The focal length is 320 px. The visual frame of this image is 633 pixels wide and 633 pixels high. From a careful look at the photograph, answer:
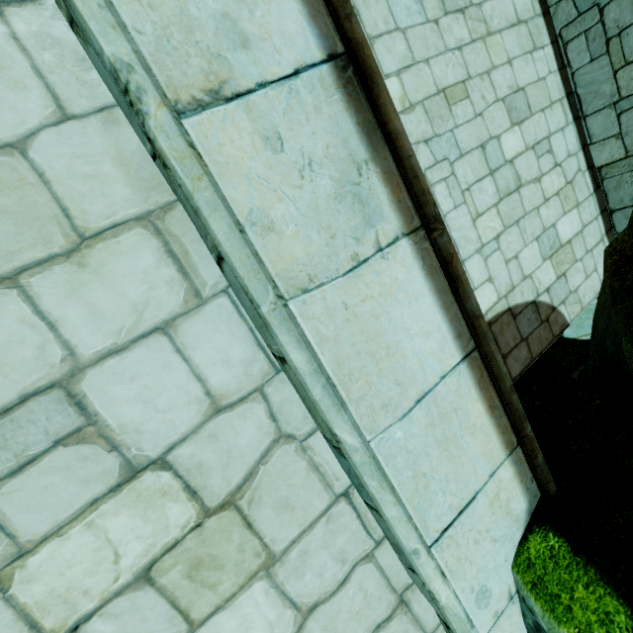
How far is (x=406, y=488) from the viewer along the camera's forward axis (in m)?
1.09

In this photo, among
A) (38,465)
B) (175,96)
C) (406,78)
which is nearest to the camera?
(175,96)

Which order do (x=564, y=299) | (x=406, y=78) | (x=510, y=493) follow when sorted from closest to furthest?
1. (x=510, y=493)
2. (x=406, y=78)
3. (x=564, y=299)

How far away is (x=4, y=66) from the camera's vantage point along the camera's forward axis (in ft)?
2.97

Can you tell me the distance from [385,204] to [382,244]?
13 cm

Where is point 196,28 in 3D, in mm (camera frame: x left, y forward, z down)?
(303, 797, -726)

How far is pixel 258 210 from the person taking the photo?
869mm

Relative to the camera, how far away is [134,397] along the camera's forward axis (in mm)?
1051

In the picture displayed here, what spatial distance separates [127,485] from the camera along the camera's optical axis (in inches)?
41.1

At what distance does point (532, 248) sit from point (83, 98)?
453 cm

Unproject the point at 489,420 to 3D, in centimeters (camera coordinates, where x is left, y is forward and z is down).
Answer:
(-68, 125, 41)

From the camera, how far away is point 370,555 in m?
1.44

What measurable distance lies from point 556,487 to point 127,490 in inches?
67.2

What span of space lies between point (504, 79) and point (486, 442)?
436 centimetres

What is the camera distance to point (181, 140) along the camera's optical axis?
758 millimetres

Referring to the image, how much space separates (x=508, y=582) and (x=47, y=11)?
2593 millimetres

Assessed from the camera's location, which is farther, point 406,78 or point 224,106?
point 406,78

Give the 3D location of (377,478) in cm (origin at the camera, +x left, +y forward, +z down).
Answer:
(-19, 100, 51)

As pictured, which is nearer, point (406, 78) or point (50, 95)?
point (50, 95)

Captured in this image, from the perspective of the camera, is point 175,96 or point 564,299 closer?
point 175,96

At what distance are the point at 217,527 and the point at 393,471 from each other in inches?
26.6

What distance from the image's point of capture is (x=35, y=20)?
0.93 metres

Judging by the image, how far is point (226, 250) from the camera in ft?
2.68
